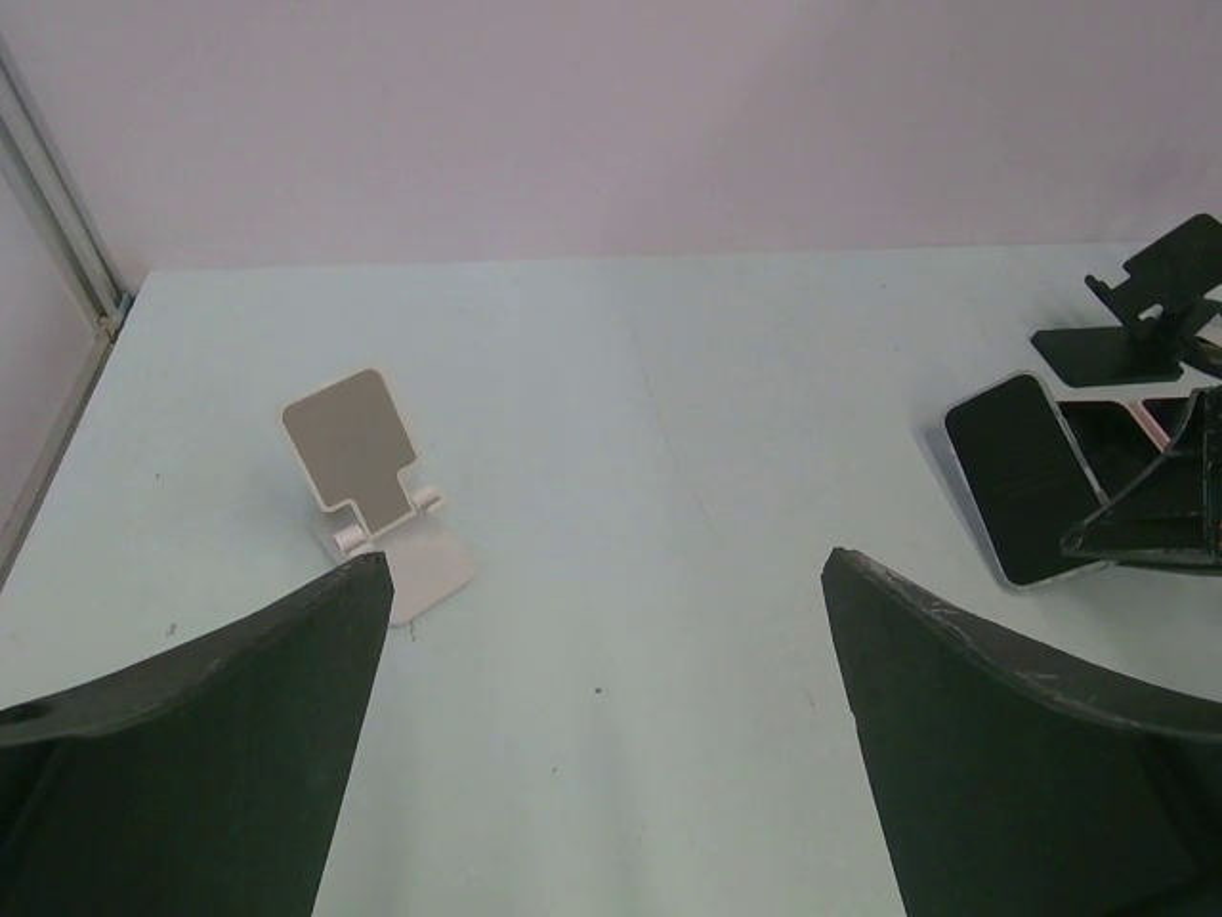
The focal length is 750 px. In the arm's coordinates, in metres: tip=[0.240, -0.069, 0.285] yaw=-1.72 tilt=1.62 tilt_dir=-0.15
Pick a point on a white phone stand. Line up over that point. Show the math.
White phone stand: at (373, 488)
Where the gripper would land: (584, 895)
Offset right in the picture ≈ -0.130 m
Offset up in the picture ≈ 0.197 m
Picture right, in the arm's axes = (cos(yaw), sin(yaw)) = (cos(-1.72), sin(-1.72)) = (-0.149, -0.989)
Picture up, in the arm's axes = (-sin(yaw), cos(yaw)) = (0.989, -0.149)
Move = offset right * picture right + offset up * picture up = -0.130 * (-0.149, -0.989) + 0.197 * (0.989, -0.149) = (0.214, 0.099) m
Goal = tip + move = (0.240, -0.069) + (0.214, 0.099) = (0.454, 0.030) m
Distance to move = sqrt(0.214^2 + 0.099^2) = 0.236 m
Lined up before the move (within 0.02 m)? 0.236 >= 0.02, so no
